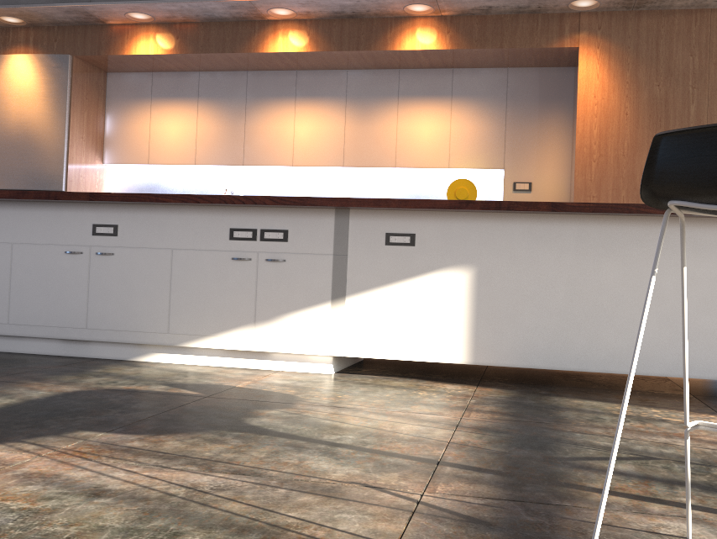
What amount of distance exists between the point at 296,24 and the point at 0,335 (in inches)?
137

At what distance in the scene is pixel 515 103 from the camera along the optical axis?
648 centimetres

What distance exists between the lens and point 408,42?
20.2 feet

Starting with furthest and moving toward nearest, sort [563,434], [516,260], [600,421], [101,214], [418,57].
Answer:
[418,57]
[101,214]
[516,260]
[600,421]
[563,434]

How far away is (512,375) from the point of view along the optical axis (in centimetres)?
436

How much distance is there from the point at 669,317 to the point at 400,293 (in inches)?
54.3

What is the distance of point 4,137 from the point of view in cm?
692

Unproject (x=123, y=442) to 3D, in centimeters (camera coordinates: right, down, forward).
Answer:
(-73, 54, 235)

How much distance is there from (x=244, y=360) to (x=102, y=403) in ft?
4.23

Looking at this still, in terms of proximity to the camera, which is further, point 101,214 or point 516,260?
point 101,214

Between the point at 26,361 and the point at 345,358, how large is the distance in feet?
5.80

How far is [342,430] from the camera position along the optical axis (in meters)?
2.65

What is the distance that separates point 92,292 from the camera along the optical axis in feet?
14.4

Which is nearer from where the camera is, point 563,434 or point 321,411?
point 563,434

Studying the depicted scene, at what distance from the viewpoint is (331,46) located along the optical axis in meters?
6.31

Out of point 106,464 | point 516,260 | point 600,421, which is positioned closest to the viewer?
point 106,464

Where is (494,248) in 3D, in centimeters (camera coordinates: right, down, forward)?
(72, -11, 388)

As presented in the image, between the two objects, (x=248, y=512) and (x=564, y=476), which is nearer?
(x=248, y=512)

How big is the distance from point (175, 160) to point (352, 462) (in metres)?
5.54

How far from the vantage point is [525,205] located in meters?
3.73

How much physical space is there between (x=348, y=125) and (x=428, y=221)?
309 centimetres

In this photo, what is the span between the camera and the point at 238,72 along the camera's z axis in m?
7.07

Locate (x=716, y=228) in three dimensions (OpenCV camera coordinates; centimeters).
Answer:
(178, -20, 364)
